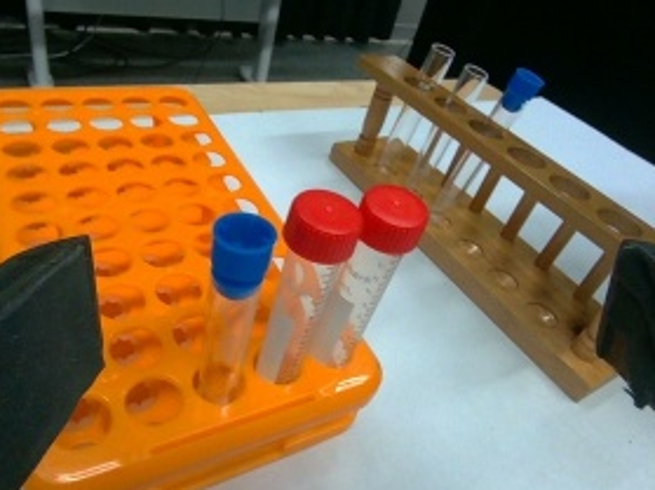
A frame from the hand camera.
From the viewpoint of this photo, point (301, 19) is 237.9 centimetres away.
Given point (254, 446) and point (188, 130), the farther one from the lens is point (188, 130).
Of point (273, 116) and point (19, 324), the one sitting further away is point (273, 116).
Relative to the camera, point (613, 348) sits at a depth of 8.5 centimetres.
